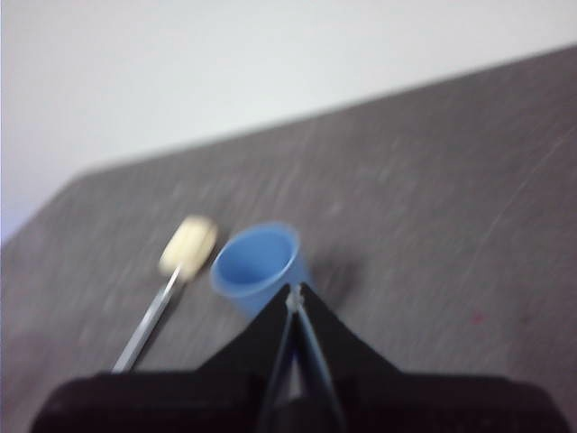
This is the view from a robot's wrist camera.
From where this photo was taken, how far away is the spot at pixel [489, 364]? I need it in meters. approximately 0.324 meters
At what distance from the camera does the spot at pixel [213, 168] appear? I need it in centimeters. approximately 80.1 centimeters
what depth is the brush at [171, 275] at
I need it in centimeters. approximately 57.3 centimeters
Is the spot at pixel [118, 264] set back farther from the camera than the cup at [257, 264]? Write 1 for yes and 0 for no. 1
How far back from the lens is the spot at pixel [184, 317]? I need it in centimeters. approximately 49.6 centimeters
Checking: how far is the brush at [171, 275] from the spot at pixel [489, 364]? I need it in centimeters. approximately 41.4 centimeters
